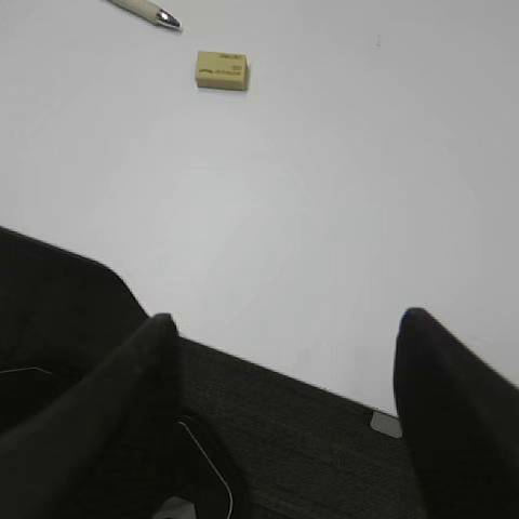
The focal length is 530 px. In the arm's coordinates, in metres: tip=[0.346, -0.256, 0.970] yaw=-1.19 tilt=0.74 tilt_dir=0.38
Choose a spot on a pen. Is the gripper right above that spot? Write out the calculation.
Pen: pixel (150, 15)
Spot straight below the gripper: (286, 405)
Error right in the image ~ -0.090 m
Error up in the image ~ 0.248 m
Image right, in the arm's axes = (cos(yaw), sin(yaw)) = (cos(-1.19), sin(-1.19)) = (0.372, -0.928)
Image up, in the arm's axes = (-sin(yaw), cos(yaw)) = (0.928, 0.372)
Move = error right * image right + error up * image up = -0.090 * (0.372, -0.928) + 0.248 * (0.928, 0.372) = (0.197, 0.176) m
Goal = tip + move = (0.346, -0.256) + (0.197, 0.176) = (0.543, -0.080) m
Distance to move = sqrt(0.197**2 + 0.176**2) = 0.264 m
Lined up (within 0.02 m)? 0.264 >= 0.02, so no
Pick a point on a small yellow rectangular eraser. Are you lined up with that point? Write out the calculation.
Small yellow rectangular eraser: pixel (223, 70)
Spot straight below the gripper: (286, 405)
Error right in the image ~ -0.039 m
Error up in the image ~ 0.200 m
Image right, in the arm's axes = (cos(yaw), sin(yaw)) = (cos(-1.19), sin(-1.19)) = (0.372, -0.928)
Image up, in the arm's axes = (-sin(yaw), cos(yaw)) = (0.928, 0.372)
Move = error right * image right + error up * image up = -0.039 * (0.372, -0.928) + 0.200 * (0.928, 0.372) = (0.171, 0.111) m
Goal = tip + move = (0.346, -0.256) + (0.171, 0.111) = (0.517, -0.145) m
Distance to move = sqrt(0.171**2 + 0.111**2) = 0.204 m
Lined up (within 0.02 m)? 0.204 >= 0.02, so no
